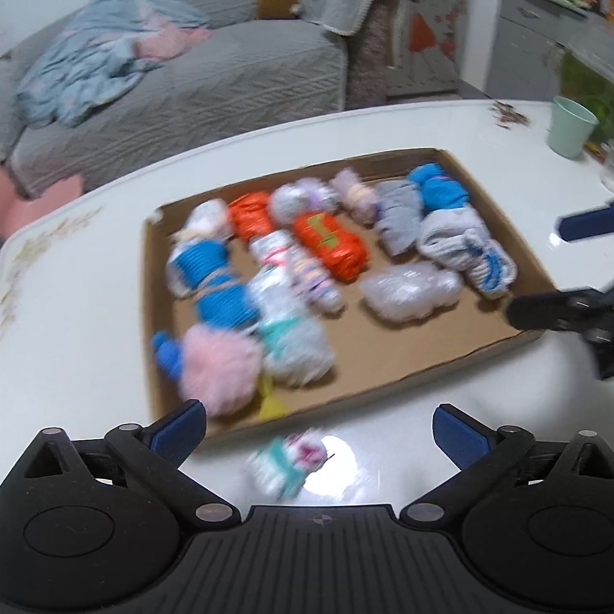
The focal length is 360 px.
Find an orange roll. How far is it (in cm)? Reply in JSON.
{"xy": [342, 251], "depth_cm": 27.2}
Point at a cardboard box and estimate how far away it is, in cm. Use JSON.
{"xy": [377, 355], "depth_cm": 25.7}
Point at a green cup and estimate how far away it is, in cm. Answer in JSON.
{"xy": [574, 122], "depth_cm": 34.2}
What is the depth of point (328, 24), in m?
0.764
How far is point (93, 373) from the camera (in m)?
0.260
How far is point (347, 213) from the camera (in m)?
0.328
